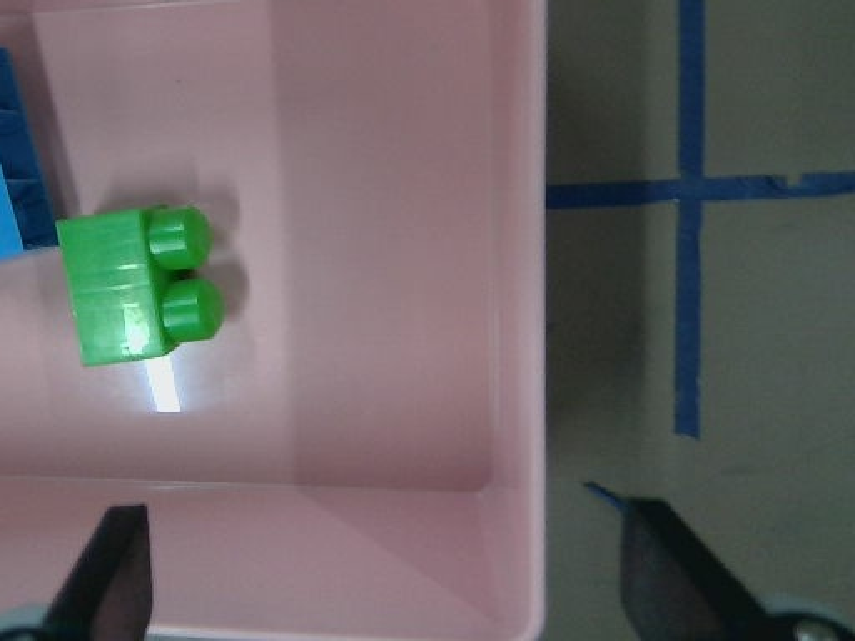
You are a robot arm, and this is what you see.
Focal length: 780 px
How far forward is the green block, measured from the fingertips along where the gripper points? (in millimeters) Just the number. 166
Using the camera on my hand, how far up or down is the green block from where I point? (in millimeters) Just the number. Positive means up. 32
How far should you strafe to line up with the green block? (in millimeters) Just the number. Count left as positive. 93
